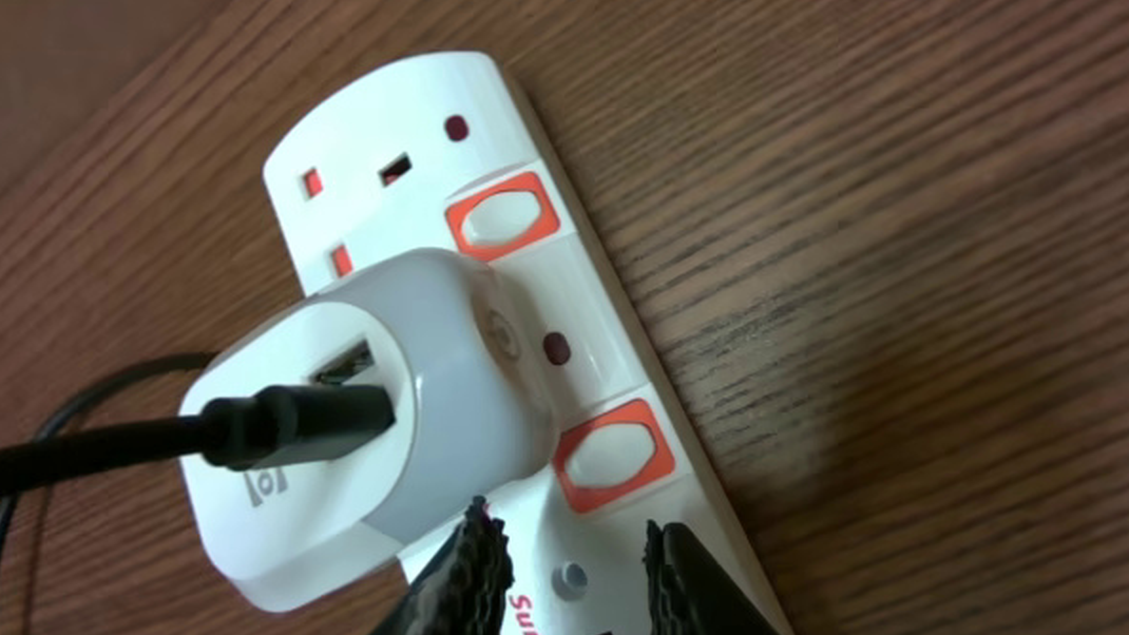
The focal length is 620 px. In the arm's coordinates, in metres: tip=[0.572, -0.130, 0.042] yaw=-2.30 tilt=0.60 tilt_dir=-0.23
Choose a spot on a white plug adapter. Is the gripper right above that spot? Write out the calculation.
White plug adapter: at (411, 329)
Spot straight below the gripper: (626, 522)
Offset right in the picture: about -0.026 m
Offset up in the picture: about 0.035 m
Picture right, in the arm's axes = (cos(yaw), sin(yaw)) = (cos(-2.30), sin(-2.30)) = (-0.666, -0.746)
Picture up, in the arm's axes = (-sin(yaw), cos(yaw)) = (0.746, -0.666)
Move = offset right * picture right + offset up * picture up = -0.026 * (-0.666, -0.746) + 0.035 * (0.746, -0.666) = (0.043, -0.004) m
Goal = tip + move = (0.572, -0.130) + (0.043, -0.004) = (0.615, -0.134) m
Distance to move = sqrt(0.043^2 + (-0.004)^2) = 0.043 m
Lined up (within 0.02 m)? 0.043 >= 0.02, so no
